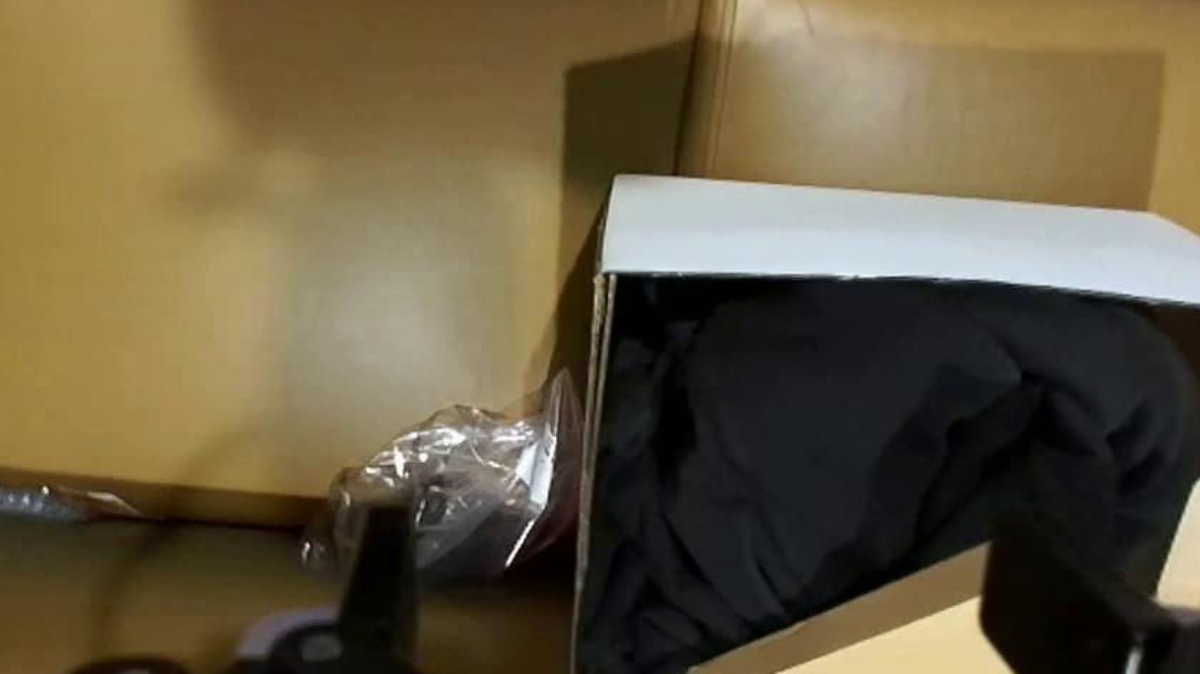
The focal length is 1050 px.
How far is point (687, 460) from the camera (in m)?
0.56
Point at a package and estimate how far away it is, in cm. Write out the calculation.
Position in the image: (482, 463)
Opposite edges: (421, 422), (471, 578)
Apparent span = sqrt((471 - 421)**2 + (578 - 422)**2) = 164 px
Real span ~ 13.0 cm
Distance = focal length * real span / apparent span = 1050 * 13.0 / 164 = 83.2 cm
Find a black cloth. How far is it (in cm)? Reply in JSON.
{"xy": [840, 417], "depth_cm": 51.5}
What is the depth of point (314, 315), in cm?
81.7
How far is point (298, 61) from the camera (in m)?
0.76
